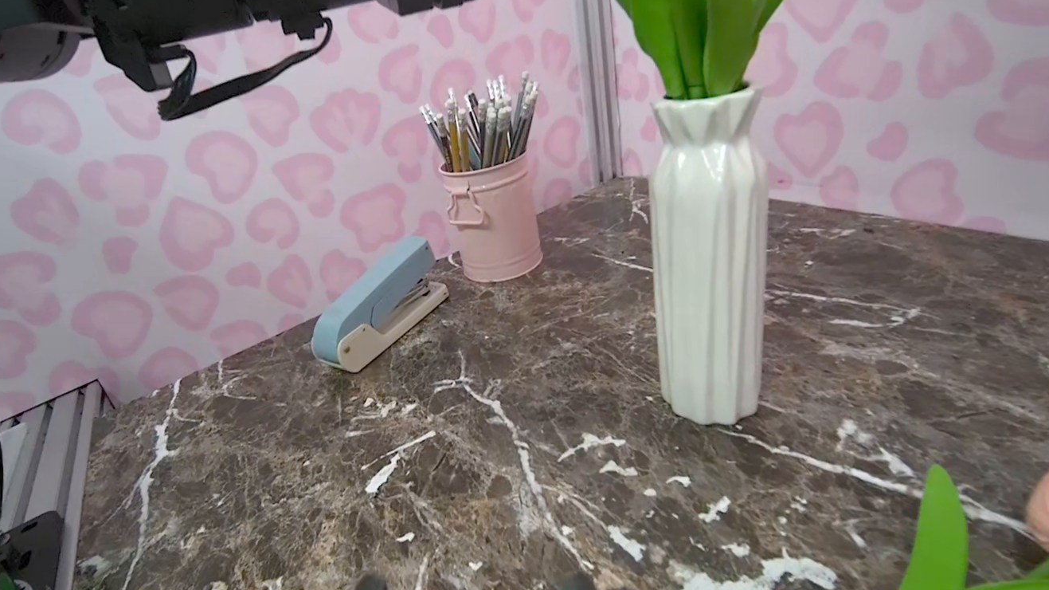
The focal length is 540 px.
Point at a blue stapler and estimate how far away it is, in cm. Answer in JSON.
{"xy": [377, 306], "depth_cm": 48.6}
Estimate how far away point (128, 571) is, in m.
0.34
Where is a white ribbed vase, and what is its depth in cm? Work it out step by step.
Pixel: (707, 282)
Edge pixels: (705, 99), (716, 423)
Span in the image = sqrt((716 - 705)**2 + (423 - 99)**2) = 324 px
Physical span ~ 17.8 cm
Distance = focal length * physical span / span in the image = 540 * 17.8 / 324 = 29.7 cm
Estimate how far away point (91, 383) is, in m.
0.57
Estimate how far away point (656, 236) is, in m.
0.30
